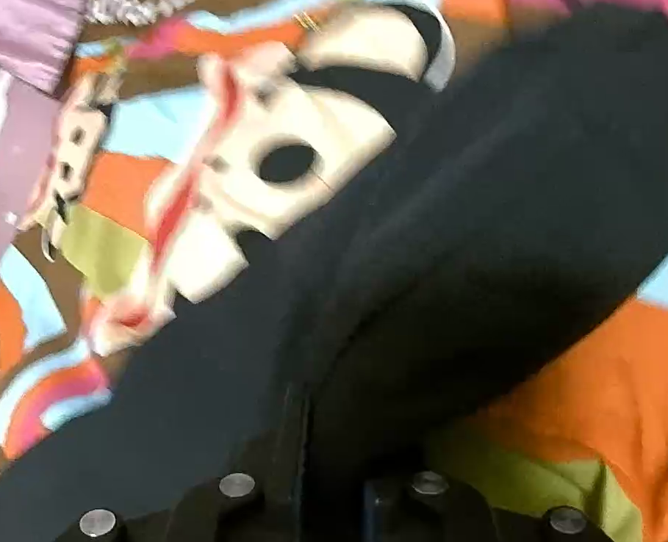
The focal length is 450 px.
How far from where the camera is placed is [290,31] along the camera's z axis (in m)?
0.332

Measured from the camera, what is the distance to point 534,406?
0.140 meters

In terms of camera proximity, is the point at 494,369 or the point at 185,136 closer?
the point at 494,369

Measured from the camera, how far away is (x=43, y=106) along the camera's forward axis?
0.824 metres

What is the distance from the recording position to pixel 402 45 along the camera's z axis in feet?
0.801

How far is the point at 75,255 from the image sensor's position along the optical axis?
490mm

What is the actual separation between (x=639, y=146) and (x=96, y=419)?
0.261 m

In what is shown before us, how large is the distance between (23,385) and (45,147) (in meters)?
0.768

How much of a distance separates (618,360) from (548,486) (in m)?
0.050

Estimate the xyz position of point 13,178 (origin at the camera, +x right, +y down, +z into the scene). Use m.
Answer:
(-0.721, -0.214, 0.818)

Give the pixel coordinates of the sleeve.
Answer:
(520, 227)

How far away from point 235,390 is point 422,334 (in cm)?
8.8

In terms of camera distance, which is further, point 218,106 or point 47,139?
point 47,139

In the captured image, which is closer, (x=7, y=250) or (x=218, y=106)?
(x=218, y=106)

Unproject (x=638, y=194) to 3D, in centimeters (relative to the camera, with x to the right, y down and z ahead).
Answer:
(8.9, -2.3, 10.9)

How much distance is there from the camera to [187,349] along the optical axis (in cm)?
19.0

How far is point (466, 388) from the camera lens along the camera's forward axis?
113 mm

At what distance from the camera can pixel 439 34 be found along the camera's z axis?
0.754 ft
